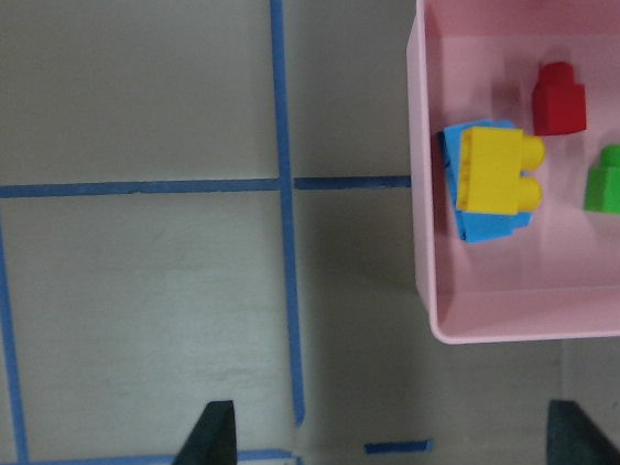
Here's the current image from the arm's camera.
| end-effector offset to the box near (424, 234) | 34 millimetres right, then 28 millimetres up, then 201 millimetres forward |
